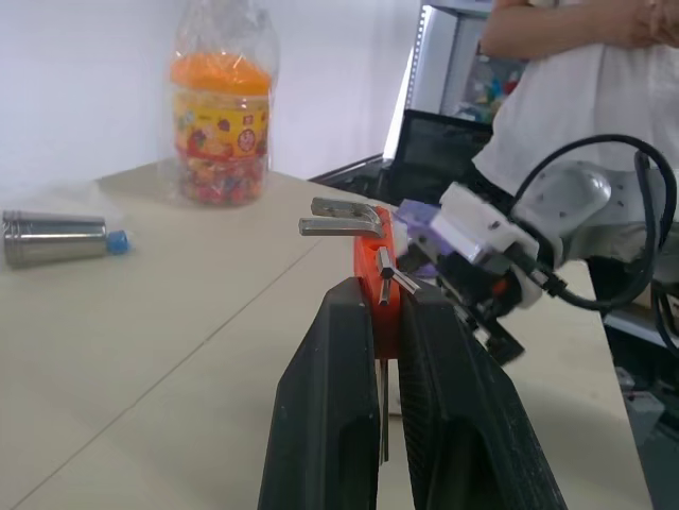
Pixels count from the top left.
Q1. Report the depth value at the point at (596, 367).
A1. 43.7 centimeters

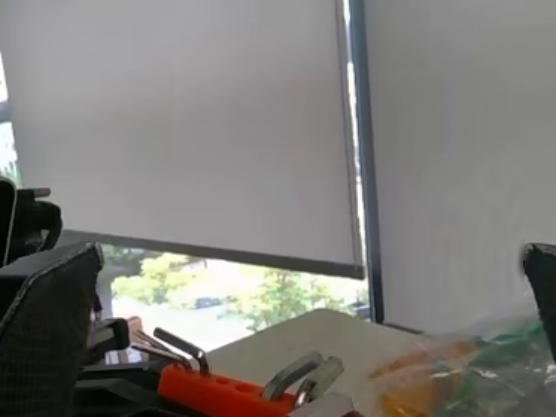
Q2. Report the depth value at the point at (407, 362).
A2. 56.9 centimeters

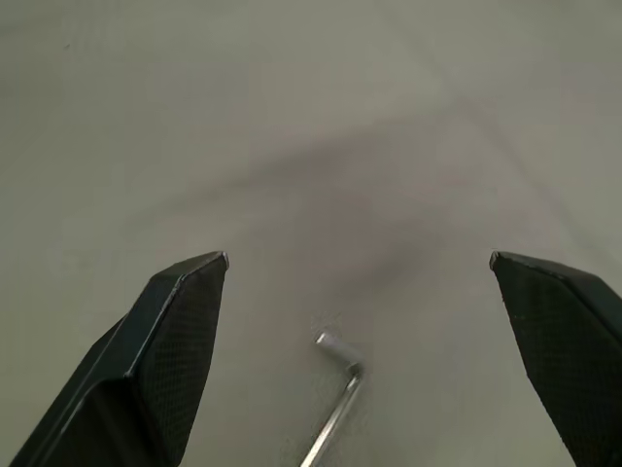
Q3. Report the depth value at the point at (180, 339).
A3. 7.0 centimeters

